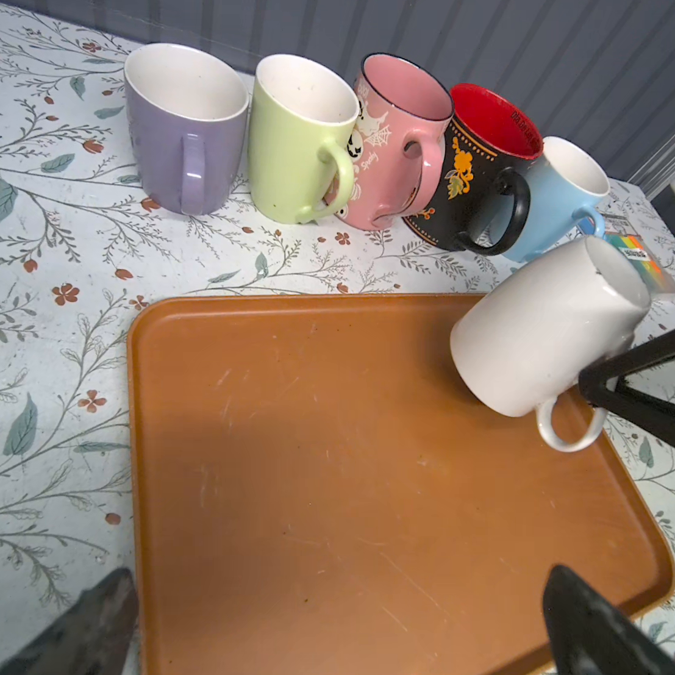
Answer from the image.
(1) To reach the orange tray located at x=323, y=497, which way would the white mug need to slide across the image, right or left?
Solution: left
(2) Is the orange tray located at x=323, y=497 down or up from the white mug, going by the image?
Solution: down
